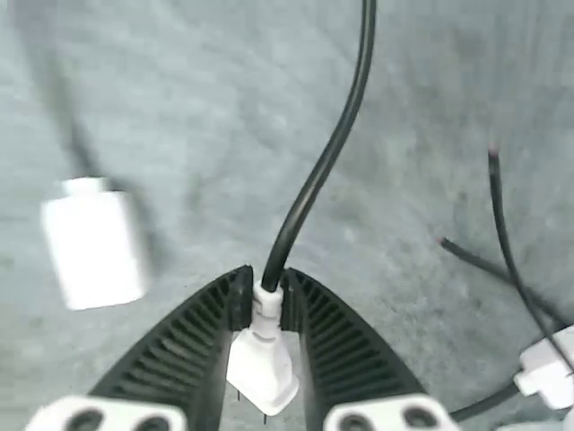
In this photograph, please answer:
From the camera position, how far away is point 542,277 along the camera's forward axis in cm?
19.9

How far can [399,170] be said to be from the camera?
0.600ft

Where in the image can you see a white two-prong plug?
(262, 360)

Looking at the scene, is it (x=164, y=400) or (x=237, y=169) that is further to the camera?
(x=237, y=169)

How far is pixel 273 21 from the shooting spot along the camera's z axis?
16.5cm

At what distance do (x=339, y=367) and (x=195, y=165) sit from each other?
11.9cm

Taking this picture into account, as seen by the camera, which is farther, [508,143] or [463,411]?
[463,411]

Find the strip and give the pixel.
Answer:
(94, 252)

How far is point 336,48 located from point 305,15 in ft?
0.058

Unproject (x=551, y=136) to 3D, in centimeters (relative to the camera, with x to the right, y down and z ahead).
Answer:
(11.3, -3.5, 18.0)

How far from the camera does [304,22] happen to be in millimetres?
165

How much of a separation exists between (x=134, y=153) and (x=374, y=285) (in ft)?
0.418

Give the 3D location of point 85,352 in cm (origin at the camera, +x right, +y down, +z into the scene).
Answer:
(-10.6, 6.9, 20.4)

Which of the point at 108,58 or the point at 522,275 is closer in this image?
the point at 108,58

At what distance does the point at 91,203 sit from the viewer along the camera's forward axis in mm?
184

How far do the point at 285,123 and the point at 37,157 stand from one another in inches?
4.33

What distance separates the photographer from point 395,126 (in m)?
0.177

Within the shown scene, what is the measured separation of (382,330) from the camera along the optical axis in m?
0.206

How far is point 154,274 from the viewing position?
0.637ft
